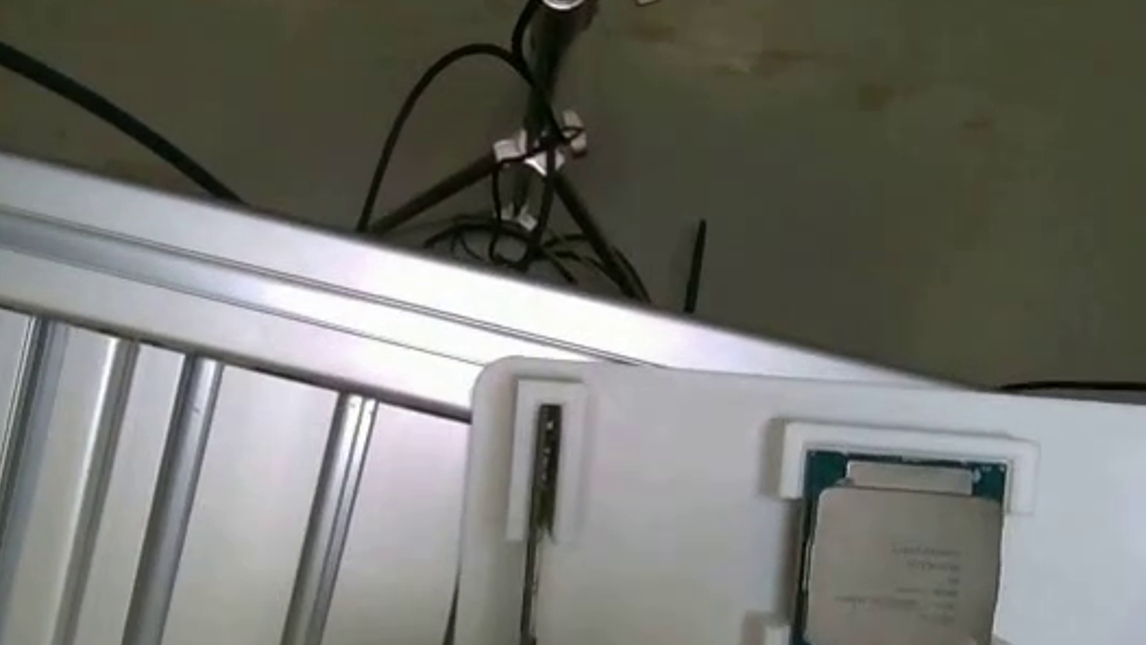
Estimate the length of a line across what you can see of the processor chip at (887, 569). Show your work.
Physical span ≈ 4.3 cm
Edge pixels: (803, 563), (997, 577)
Apparent span = √((997 − 803)² + (577 − 563)²) = 195 px
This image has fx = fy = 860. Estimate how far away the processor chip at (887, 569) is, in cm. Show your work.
Depth = focal length × physical span / apparent span = 860 × 4.3 / 195 = 19.0 cm
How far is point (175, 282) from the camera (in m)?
0.214
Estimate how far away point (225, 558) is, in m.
0.216
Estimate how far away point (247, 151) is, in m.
1.054
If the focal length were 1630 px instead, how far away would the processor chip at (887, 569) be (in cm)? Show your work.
Depth = focal length × physical span / apparent span = 1630 × 4.3 / 195 = 35.9 cm
